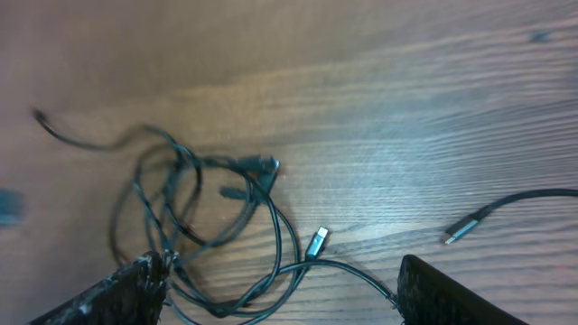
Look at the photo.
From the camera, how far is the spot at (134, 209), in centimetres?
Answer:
Roughly 33.0 cm
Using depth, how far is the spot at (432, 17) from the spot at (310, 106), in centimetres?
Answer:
Roughly 13.8 cm
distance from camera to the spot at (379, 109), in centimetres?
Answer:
Roughly 26.6 cm
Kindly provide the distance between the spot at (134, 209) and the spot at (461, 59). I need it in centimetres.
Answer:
Roughly 36.4 cm
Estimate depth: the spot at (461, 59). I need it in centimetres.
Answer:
Roughly 25.2 cm
